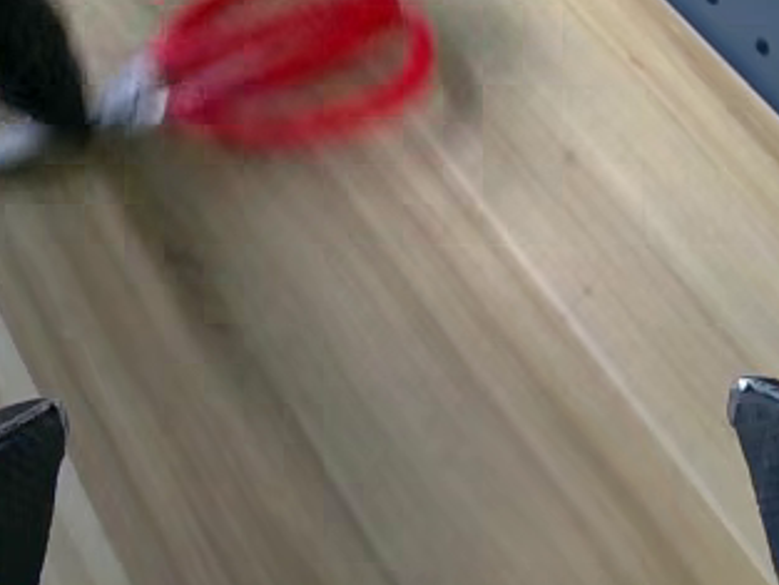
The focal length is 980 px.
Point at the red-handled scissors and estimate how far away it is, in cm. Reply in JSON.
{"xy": [304, 16], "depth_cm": 32.3}
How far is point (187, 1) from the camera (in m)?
0.33
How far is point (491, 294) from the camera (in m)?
0.28
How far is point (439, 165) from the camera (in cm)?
29.7
